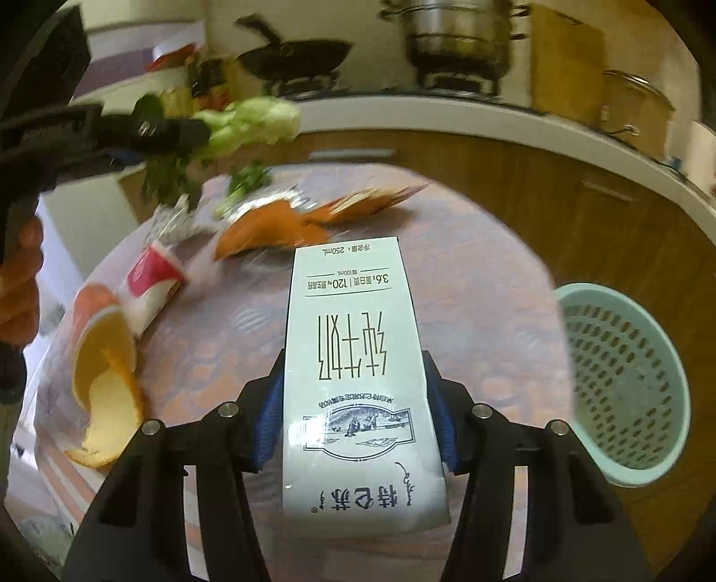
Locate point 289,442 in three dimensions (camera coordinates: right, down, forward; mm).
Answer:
(-23, 52, 82)

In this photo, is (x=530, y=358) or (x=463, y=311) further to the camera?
(x=463, y=311)

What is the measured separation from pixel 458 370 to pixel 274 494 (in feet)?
0.421

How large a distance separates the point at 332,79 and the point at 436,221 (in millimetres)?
602

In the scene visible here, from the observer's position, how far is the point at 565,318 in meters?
0.291

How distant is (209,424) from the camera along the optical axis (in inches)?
2.68

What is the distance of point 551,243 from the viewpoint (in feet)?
1.509

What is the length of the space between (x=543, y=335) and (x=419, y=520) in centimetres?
16.0

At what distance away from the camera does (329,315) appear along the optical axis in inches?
4.48

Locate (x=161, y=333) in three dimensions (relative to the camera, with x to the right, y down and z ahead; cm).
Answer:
(-16.7, 3.6, 19.1)

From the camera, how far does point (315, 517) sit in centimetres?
6.5

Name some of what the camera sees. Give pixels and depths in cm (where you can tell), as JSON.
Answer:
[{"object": "white milk carton", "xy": [355, 358], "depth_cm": 10.1}, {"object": "orange peel", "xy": [105, 380]}, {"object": "patterned tablecloth", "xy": [483, 290], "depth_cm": 19.8}, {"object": "orange wrapper", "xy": [277, 225], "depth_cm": 22.6}, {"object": "red-and-white paper cup", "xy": [152, 286], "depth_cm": 19.0}]

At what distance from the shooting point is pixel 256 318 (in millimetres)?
197

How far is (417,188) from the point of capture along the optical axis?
257 millimetres

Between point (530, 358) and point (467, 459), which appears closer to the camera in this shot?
point (467, 459)

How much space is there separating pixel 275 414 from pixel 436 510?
0.063 meters

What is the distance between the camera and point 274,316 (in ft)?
0.647

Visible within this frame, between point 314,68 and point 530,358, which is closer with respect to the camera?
point 530,358
